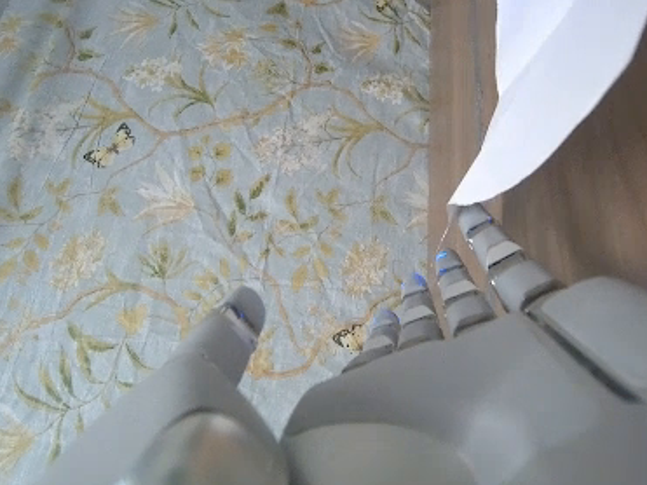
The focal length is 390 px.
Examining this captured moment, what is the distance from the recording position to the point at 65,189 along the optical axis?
2.263 ft

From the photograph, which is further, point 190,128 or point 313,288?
point 190,128

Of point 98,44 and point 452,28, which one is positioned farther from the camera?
point 98,44

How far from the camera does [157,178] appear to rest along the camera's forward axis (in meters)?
0.68

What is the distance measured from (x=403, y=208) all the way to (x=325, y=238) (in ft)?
0.44

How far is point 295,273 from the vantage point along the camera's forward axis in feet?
1.99

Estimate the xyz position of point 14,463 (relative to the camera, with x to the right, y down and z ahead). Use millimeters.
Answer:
(-378, 254, 553)

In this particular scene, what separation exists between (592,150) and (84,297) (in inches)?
25.90

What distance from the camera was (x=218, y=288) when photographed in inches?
23.92

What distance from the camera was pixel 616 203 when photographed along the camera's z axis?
0.15m

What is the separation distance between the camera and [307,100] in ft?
2.37

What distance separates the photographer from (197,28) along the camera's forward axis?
0.80 meters

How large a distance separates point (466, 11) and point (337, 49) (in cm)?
33.9

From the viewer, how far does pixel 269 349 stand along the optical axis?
1.864 ft

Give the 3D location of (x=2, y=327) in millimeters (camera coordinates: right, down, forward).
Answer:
(-436, 108, 617)

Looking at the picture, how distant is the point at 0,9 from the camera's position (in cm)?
131.3

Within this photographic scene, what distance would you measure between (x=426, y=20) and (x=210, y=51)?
42.9 cm

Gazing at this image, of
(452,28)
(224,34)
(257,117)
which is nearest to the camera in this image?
(452,28)

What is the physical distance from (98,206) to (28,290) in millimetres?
141

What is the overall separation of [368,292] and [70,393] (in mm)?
417

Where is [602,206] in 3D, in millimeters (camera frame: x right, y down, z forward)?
(129, -15, 163)

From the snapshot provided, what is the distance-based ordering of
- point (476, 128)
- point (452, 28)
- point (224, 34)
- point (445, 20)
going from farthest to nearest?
point (224, 34) → point (445, 20) → point (452, 28) → point (476, 128)
